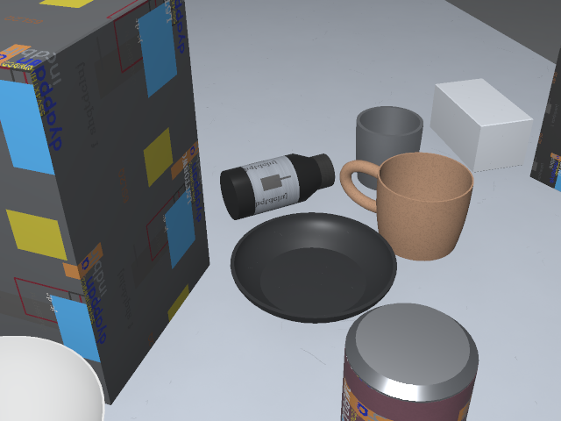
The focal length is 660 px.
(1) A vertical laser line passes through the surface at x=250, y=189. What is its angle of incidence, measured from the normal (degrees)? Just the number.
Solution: 55
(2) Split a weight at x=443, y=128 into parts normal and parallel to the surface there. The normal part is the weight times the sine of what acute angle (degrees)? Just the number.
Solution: 0
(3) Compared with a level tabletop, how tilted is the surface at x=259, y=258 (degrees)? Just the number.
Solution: 35
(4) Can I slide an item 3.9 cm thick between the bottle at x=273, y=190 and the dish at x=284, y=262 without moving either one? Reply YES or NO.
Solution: NO
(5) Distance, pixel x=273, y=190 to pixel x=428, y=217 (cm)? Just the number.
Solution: 13.2
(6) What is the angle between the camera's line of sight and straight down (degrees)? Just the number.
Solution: 55
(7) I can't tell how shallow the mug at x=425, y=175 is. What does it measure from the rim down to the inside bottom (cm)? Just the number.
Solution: 5.6
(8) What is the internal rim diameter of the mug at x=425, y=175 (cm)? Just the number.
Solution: 7.0
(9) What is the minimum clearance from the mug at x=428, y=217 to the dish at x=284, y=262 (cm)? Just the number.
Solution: 0.8
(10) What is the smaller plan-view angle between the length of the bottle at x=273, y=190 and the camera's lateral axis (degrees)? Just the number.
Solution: 25
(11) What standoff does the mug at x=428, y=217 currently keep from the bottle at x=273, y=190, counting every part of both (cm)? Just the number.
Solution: 1.5
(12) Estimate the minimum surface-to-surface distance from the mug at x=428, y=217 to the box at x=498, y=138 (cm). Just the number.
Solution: 8.4
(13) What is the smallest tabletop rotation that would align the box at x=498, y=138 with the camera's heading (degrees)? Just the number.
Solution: 14
